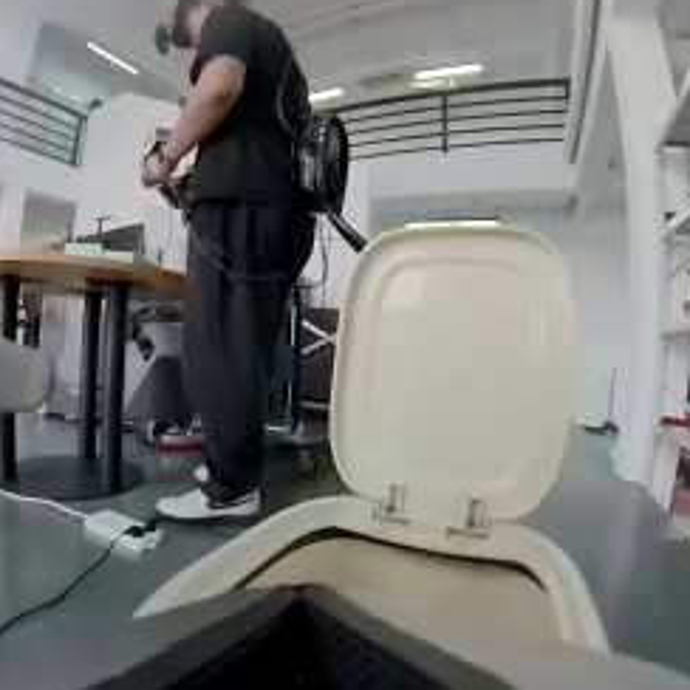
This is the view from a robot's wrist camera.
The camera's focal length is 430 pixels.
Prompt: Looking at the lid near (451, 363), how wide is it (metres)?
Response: Probably around 0.185 metres.

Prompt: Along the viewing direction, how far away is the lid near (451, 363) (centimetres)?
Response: It's about 33.2 centimetres away.

